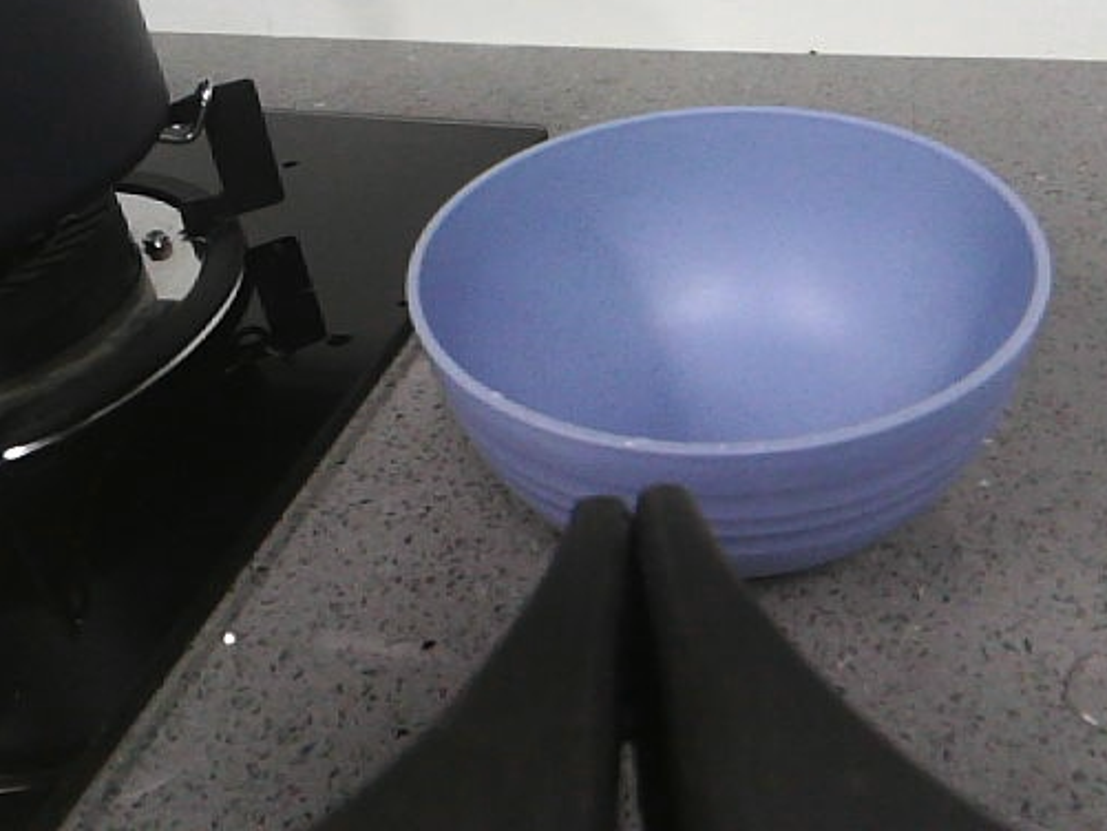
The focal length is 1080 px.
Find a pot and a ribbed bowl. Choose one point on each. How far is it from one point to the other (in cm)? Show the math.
Pot: at (45, 85), depth ≈ 29.0 cm
Ribbed bowl: at (767, 310), depth ≈ 32.6 cm
Difference across the image ≈ 20.6 cm
Depth difference = 32.6 - 29.0 = 3.6 cm
Straight-line distance = sqrt(difference across the image^2 + depth difference^2) = sqrt(20.6^2 + 3.6^2) = 20.9 cm
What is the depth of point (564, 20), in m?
0.56
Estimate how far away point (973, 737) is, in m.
0.23
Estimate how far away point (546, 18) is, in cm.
56.3
